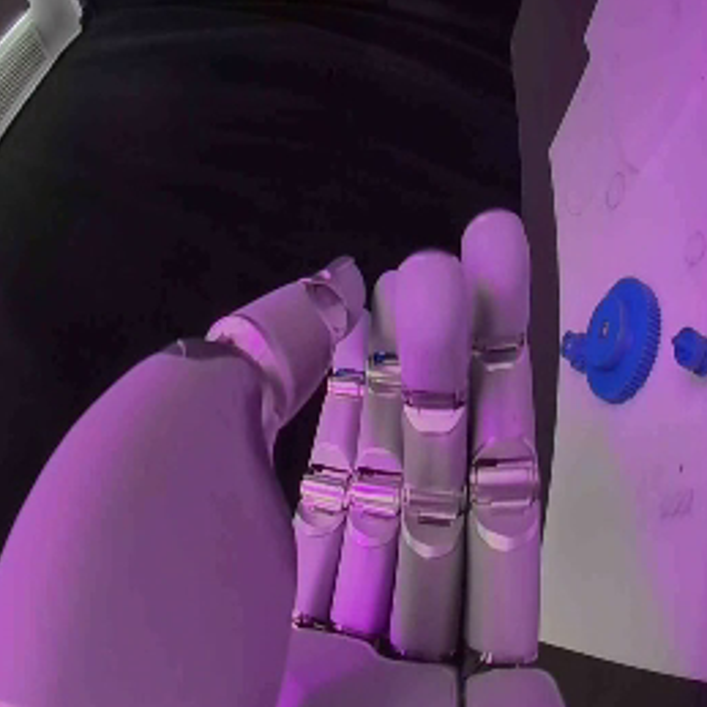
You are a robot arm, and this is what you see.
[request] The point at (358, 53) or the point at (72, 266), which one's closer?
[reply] The point at (72, 266).
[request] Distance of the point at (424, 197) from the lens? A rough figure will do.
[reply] It's roughly 29 inches from the lens.
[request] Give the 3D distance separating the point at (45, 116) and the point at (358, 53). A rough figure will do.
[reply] My estimate is 45 inches.
